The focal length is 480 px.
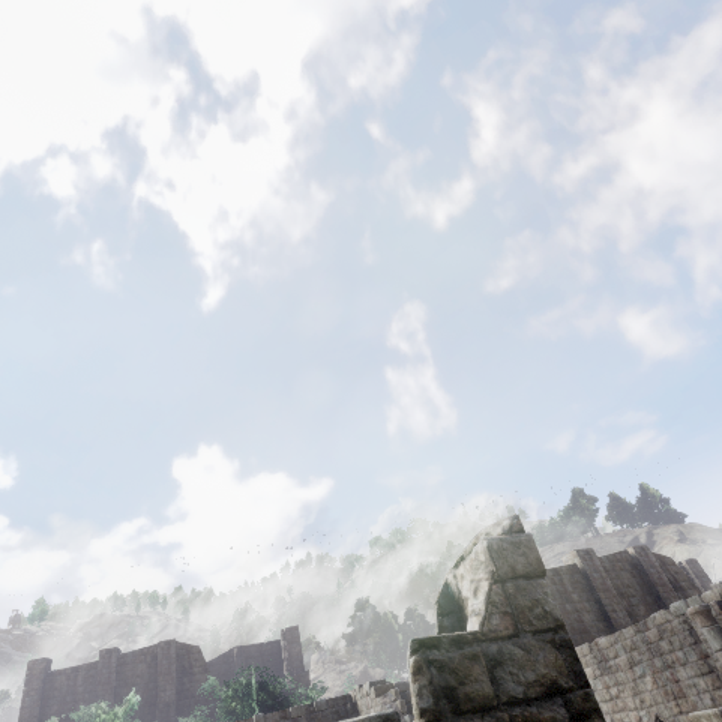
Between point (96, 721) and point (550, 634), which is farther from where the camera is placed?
point (96, 721)

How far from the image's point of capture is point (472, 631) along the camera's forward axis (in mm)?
3344

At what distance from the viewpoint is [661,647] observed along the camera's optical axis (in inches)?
705

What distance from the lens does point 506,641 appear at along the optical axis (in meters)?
3.36

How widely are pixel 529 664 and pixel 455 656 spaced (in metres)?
0.55

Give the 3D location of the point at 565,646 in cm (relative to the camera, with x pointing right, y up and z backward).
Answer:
(144, -206, -348)

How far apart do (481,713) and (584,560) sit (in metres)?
29.0

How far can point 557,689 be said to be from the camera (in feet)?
10.7

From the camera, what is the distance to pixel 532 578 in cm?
376

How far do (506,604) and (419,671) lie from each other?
0.87 metres

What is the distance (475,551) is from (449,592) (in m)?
0.88

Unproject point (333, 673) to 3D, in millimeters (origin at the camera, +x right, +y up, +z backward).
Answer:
(-4486, -49695, -75240)

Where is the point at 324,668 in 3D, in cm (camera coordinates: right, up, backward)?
(-600, -4984, -7649)

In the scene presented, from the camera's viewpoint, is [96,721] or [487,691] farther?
[96,721]

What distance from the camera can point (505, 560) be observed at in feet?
12.4

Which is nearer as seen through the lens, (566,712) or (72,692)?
(566,712)

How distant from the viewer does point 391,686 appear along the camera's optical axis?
699 inches

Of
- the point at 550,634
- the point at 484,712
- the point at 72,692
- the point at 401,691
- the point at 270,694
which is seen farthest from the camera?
the point at 72,692

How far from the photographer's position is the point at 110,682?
114 ft

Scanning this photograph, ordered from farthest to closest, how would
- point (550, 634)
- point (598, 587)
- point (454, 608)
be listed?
1. point (598, 587)
2. point (454, 608)
3. point (550, 634)

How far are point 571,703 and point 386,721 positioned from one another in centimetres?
124

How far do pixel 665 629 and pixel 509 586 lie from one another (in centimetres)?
1896

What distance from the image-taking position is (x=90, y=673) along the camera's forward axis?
3529 centimetres
